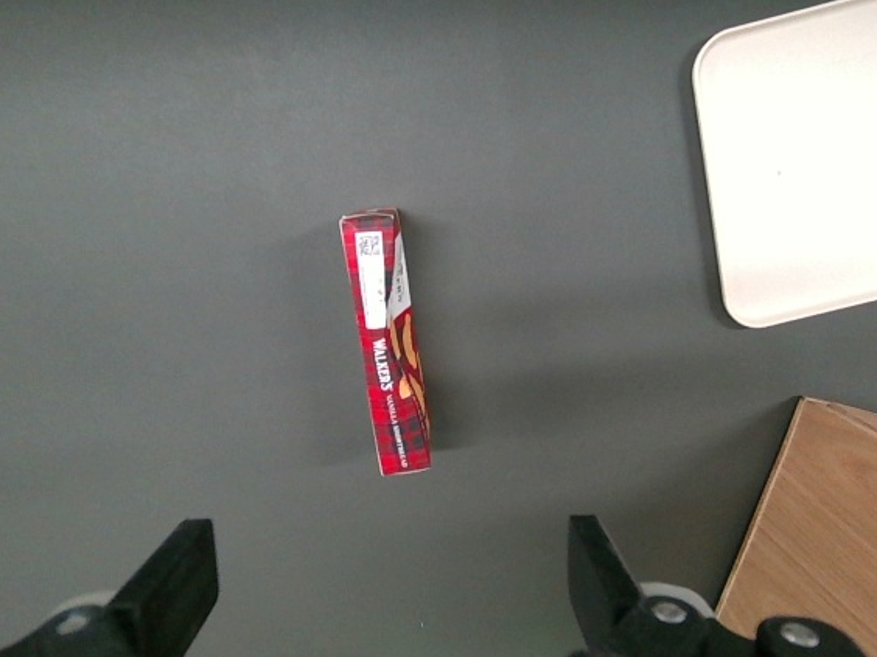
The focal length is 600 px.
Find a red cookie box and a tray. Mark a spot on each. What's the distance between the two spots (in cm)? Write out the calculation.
Red cookie box: at (392, 345), depth ≈ 47.9 cm
Tray: at (818, 148), depth ≈ 53.2 cm
Difference across the image ≈ 41.3 cm
Depth difference = 53.2 - 47.9 = 5.3 cm
Distance = sqrt(difference across the image^2 + depth difference^2) = sqrt(41.3^2 + 5.3^2) = 41.6 cm
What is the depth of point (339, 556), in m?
0.63
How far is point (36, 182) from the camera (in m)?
0.54
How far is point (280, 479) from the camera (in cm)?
60.8
